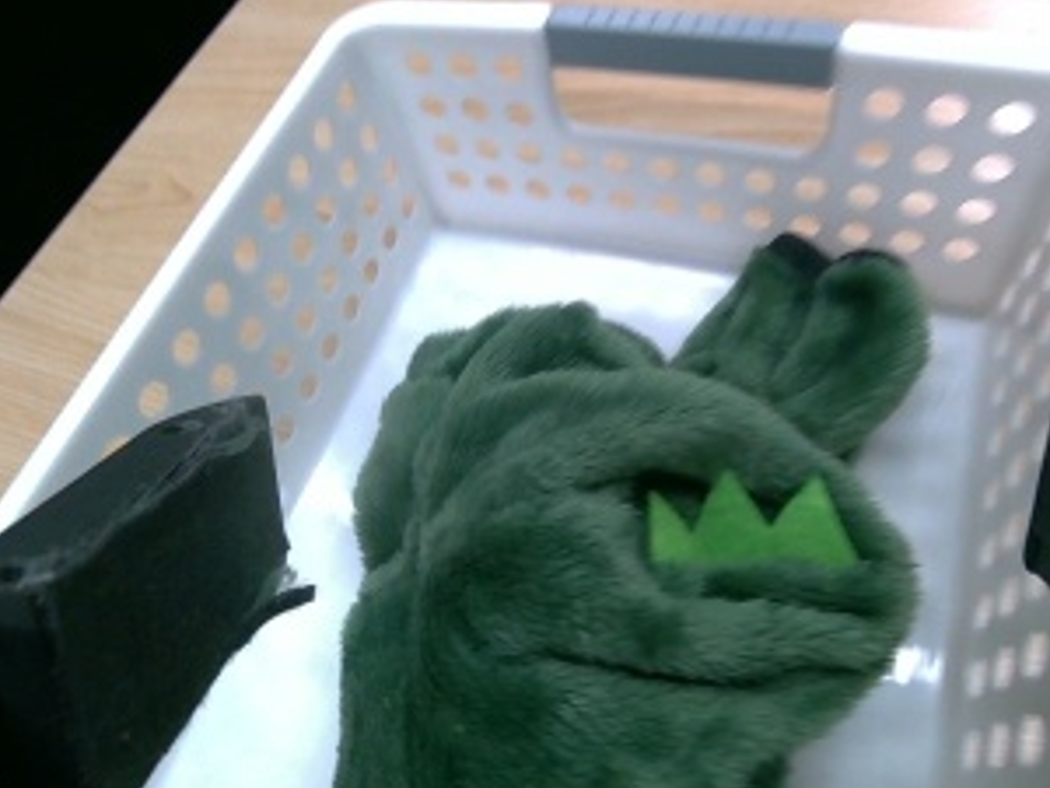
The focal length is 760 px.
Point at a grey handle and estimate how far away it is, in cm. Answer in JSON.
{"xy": [691, 43], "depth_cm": 19.6}
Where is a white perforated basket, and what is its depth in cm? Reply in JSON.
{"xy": [379, 187], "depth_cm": 24.4}
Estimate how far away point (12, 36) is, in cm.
85.0
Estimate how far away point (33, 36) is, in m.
0.871
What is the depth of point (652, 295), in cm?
25.4
